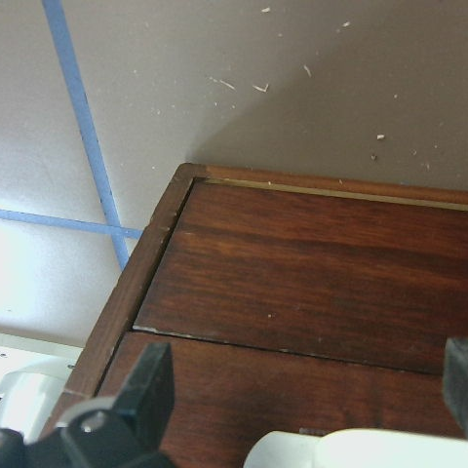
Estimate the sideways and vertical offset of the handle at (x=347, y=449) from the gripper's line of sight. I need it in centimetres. Adjust 1.4cm right and 4.0cm down.
